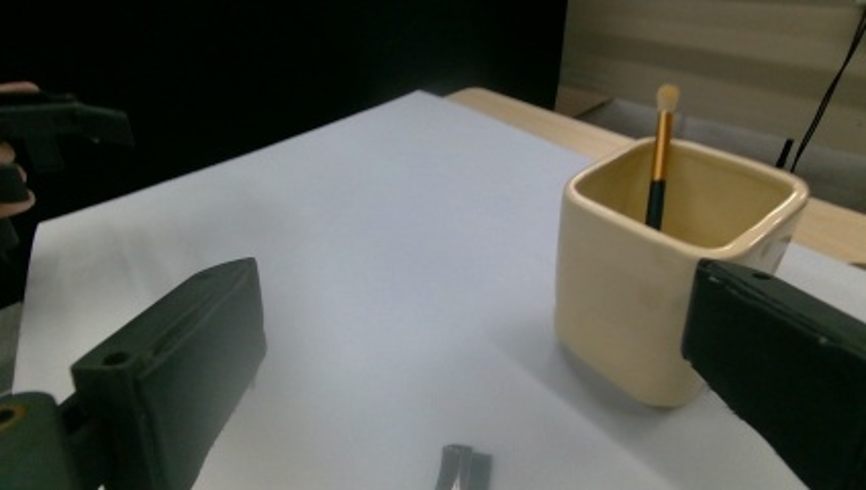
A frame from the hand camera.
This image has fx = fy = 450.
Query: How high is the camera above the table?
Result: Approximately 22.7 cm.
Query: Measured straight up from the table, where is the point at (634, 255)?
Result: Approximately 9.8 cm.
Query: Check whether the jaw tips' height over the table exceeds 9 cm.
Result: Yes.
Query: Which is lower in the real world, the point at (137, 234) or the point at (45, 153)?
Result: The point at (137, 234).
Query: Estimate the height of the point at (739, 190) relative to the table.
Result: Approximately 9.7 cm.
